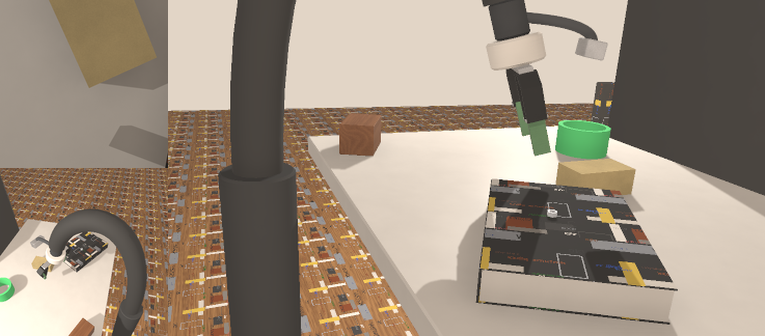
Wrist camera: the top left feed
Q: Which is farther away in this picture, pixel (33,12) or the block at pixel (104,36)? Use a full sentence.
A: Out of pixel (33,12) and the block at pixel (104,36), the one further from the camera is pixel (33,12).
Q: Pixel (5,146) is how far from the camera in mm? Use a full sentence.
A: From the lens, pixel (5,146) is about 186mm away.
Q: Is pixel (56,35) or pixel (138,41) the nearer one? Use a full sentence.
A: For pixel (56,35) versus pixel (138,41), closer to the camera is pixel (138,41).
Q: If I drew a straight line from pixel (33,12) to the block at pixel (104,36), how long would it be in mm? Use a full sentence.
A: distance from pixel (33,12) to the block at pixel (104,36) is roughly 71mm
Q: Which of pixel (106,62) or pixel (151,113) is the shorter distance from the camera? Use a full sentence.
A: Of pixel (106,62) and pixel (151,113), nearest the camera position is pixel (106,62).
Q: Would you say pixel (0,5) sits under 130mm away from the camera? Reply YES or NO.
A: NO
Q: Measure how far pixel (5,146) and pixel (56,35) are from each other. I need it in mm. Use a full sentence.
A: The distance separating pixel (5,146) and pixel (56,35) is roughly 111mm.
